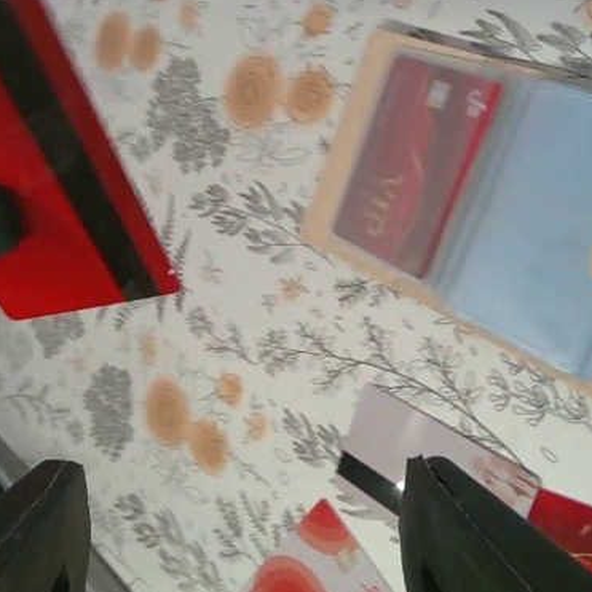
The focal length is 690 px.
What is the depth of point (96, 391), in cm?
46.8
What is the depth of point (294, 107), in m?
0.353
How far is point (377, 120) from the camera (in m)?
0.309
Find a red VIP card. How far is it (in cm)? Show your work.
Position in the image: (436, 102)
Opposite edges: (376, 255), (451, 65)
Size in the image = √((451 − 376)² + (255 − 65)²) = 204 px
Physical size ≈ 8.6 cm
Depth = focal length × physical size ÷ size in the image = 690 × 8.6 ÷ 204 = 29.1 cm
